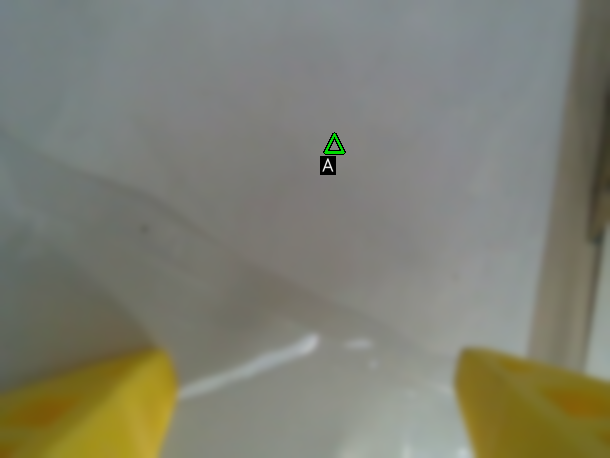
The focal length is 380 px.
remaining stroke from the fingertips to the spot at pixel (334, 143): 3.1 cm
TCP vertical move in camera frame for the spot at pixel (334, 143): up
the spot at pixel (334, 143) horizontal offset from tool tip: right 0.6 cm
